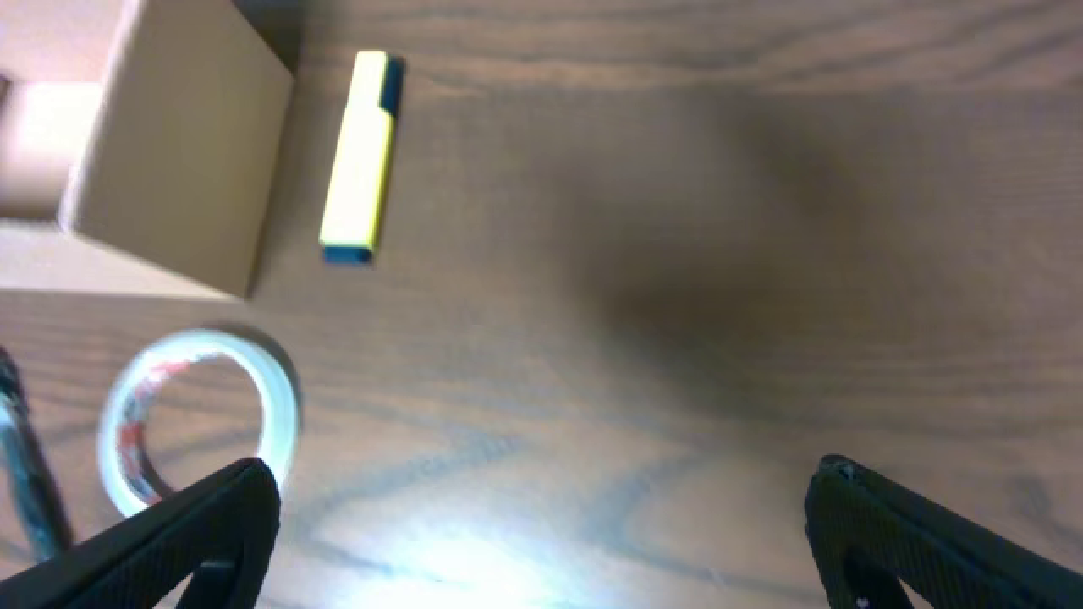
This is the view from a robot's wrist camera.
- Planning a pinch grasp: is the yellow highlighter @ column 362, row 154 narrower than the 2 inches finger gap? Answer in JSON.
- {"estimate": true}
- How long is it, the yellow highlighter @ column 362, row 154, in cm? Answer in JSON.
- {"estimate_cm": 11.3}
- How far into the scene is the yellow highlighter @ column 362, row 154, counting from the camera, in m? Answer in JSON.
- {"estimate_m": 0.274}
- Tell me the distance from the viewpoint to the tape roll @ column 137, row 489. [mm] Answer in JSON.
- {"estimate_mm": 259}
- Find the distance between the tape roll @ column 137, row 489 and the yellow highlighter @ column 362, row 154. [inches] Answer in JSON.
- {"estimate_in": 7.6}
